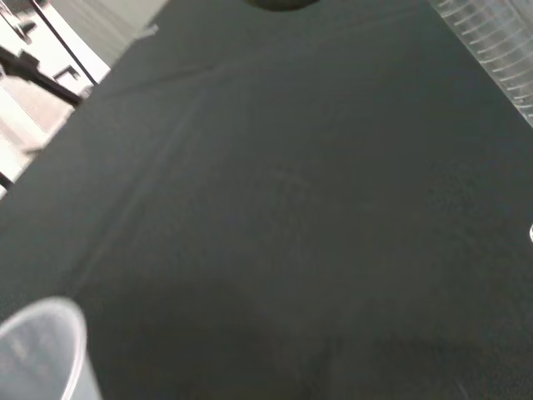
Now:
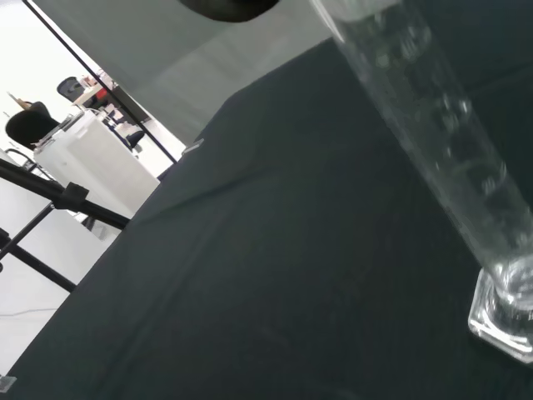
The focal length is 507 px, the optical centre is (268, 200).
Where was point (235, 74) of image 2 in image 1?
out of view
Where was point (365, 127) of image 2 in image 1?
[347, 27]
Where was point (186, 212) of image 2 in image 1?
[157, 90]
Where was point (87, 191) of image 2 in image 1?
[37, 61]
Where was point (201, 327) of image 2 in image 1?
[206, 179]
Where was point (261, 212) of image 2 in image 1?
[248, 92]
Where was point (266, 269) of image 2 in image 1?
[265, 135]
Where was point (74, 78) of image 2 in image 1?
out of view
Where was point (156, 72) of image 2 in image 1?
out of view
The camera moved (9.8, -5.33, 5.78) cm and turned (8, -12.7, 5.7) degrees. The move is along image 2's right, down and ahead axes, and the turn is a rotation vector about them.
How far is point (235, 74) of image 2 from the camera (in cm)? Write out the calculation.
Match in image 1: out of view, so can't triangulate
Depth by eye ≈ 227.4 cm
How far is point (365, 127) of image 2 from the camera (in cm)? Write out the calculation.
Match in image 1: (347, 27)
Lens distortion: small
With the camera's turn undone = (347, 27) rotated by (-8, 12.7, -5.7) degrees = (448, 83)
Disparity in x = 448 - 365 = 83 px
Pixels from centre = 448 - 268 = 180 px
Depth = (focal length * move right - pixels from centre * move ahead) / disparity = (507 * 9.8 - 180 * 5.78) / 83 = (4968.6 - 1040.4) / 83 = 3928.2 / 83 = 47.3 cm
